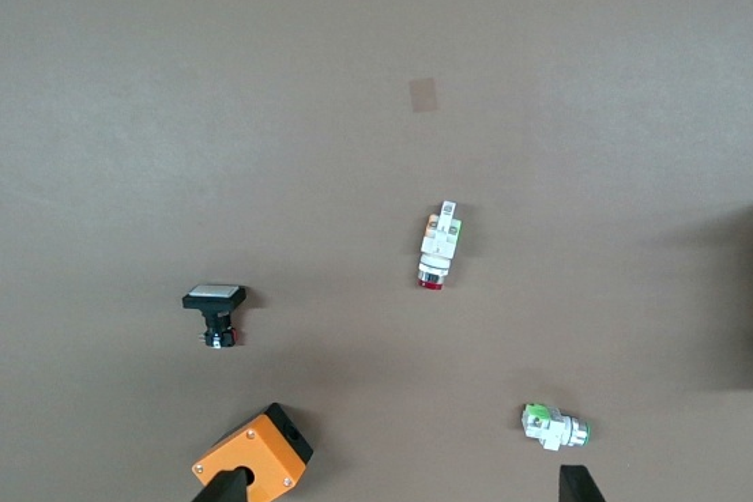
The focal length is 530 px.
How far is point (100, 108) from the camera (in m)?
0.50
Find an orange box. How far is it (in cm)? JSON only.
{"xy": [252, 450], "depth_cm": 48.7}
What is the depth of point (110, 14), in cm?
48.5
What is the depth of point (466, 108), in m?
0.49
